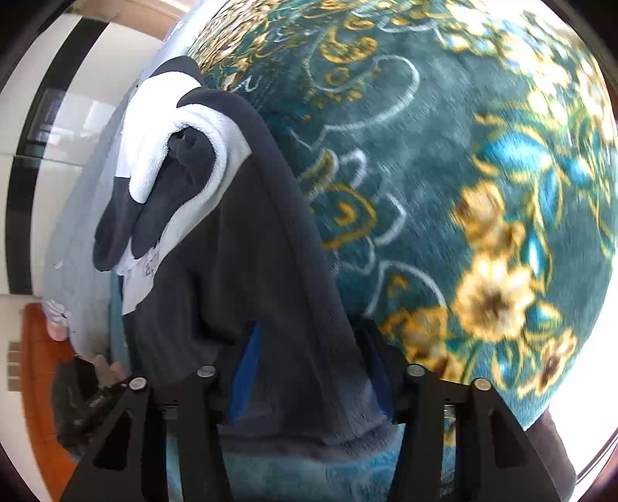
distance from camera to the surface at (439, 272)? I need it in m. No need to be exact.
I'd estimate 0.10 m.
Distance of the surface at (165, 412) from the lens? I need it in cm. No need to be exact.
Depth: 6 cm.
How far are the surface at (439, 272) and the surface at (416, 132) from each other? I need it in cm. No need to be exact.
Best guess: 7 cm.
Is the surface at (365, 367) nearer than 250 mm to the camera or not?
Yes
